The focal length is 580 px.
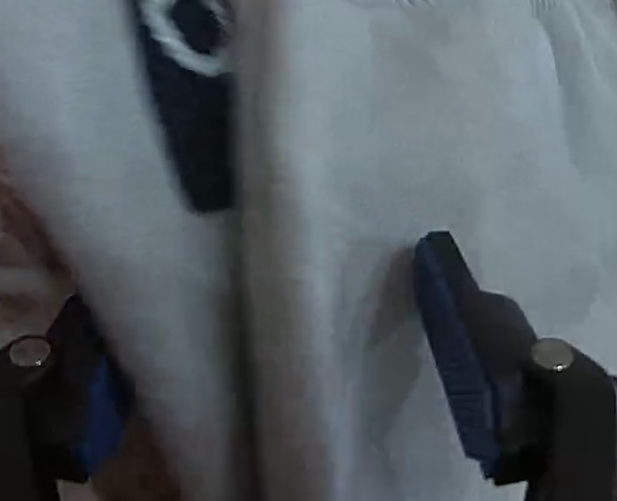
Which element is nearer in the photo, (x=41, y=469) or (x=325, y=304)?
(x=41, y=469)

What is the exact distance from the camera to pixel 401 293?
4.92 inches

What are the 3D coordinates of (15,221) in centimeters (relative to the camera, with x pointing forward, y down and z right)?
(10.6, -0.3, -5.9)

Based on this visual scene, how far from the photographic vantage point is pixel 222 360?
0.104 meters

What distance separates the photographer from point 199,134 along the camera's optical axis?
0.110 meters

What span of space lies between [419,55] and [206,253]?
0.082 m

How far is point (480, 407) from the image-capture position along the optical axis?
8.4 centimetres

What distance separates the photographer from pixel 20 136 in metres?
0.092

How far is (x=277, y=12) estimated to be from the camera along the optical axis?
12.1 cm

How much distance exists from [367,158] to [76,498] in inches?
3.85

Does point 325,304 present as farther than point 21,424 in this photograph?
Yes

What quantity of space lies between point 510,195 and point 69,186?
11.4cm

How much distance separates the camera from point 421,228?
0.132m

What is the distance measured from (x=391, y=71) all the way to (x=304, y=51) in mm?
28

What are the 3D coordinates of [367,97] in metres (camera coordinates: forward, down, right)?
(0.131, -0.035, 0.014)

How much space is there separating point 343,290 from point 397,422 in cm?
3.2

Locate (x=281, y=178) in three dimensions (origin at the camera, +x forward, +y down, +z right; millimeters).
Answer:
(111, -14, -5)

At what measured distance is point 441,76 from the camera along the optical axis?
0.148m

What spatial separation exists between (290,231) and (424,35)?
0.078 meters

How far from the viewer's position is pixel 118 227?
0.098 metres
